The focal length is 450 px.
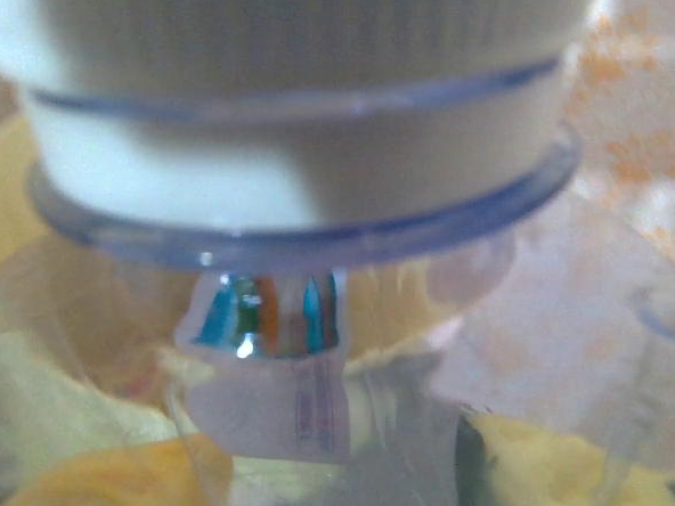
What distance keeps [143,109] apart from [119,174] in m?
0.028

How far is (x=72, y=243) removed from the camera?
0.172 metres

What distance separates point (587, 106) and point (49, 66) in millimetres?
354

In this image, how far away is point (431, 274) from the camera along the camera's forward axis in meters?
0.193

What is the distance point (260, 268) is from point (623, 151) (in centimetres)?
32.6

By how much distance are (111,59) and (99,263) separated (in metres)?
0.079

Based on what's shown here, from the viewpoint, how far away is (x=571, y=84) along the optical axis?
339 mm

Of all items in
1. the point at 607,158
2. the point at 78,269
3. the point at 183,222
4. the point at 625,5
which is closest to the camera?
the point at 78,269

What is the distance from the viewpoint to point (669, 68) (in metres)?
0.316

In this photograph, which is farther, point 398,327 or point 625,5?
point 625,5

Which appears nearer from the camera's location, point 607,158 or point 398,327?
point 398,327

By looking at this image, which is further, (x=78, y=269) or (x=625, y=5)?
(x=625, y=5)

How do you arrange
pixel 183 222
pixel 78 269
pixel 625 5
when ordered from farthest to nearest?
pixel 625 5, pixel 183 222, pixel 78 269

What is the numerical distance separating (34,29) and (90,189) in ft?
0.202

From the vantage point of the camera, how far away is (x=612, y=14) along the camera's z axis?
30.6cm

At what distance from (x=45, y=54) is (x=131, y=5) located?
0.040 meters

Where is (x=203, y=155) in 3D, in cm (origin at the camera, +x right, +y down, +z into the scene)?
(-5.4, -3.9, 17.9)

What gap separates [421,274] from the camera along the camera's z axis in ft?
0.635

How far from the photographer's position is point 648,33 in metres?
0.307

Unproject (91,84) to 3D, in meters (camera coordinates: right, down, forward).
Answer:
(-0.097, -0.067, 0.176)

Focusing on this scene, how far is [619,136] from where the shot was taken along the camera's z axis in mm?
352

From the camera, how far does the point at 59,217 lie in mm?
175

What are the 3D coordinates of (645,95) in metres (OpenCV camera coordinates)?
(0.228, -0.117, 0.330)
